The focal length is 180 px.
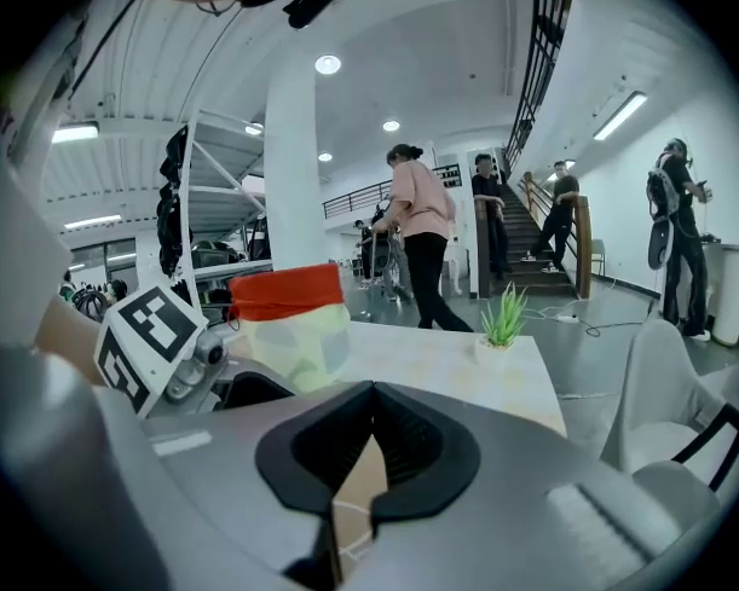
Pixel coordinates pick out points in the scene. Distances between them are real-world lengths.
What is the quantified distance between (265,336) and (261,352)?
0.106 feet

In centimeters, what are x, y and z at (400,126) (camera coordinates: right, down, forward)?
(97.3, -545.6, 454.0)

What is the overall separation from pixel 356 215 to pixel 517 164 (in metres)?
5.204

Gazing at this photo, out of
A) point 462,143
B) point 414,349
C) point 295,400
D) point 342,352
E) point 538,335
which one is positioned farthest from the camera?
point 462,143

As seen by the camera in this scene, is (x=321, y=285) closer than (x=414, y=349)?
Yes

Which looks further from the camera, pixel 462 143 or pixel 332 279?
pixel 462 143

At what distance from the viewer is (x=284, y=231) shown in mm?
905

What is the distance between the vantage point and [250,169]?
119.2cm

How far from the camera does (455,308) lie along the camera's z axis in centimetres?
205.2

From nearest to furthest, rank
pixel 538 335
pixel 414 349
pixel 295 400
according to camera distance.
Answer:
1. pixel 295 400
2. pixel 414 349
3. pixel 538 335

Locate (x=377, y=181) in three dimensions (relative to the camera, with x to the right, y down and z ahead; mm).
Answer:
(281, -4031, 5831)

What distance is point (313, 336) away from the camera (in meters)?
0.256

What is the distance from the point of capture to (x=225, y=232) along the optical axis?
1554 millimetres

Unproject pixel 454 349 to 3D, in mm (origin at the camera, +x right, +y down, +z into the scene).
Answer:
(163, 106, 326)

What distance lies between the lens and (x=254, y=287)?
223mm

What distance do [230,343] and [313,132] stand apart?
4.179ft

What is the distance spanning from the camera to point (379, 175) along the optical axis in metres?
5.732

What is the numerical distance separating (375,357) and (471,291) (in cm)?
237.6

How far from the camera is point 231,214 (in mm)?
1149

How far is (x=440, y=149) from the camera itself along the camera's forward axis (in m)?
5.434

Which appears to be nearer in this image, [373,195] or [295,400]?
[295,400]

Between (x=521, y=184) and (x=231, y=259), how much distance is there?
5.597m

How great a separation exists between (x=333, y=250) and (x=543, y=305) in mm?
6163
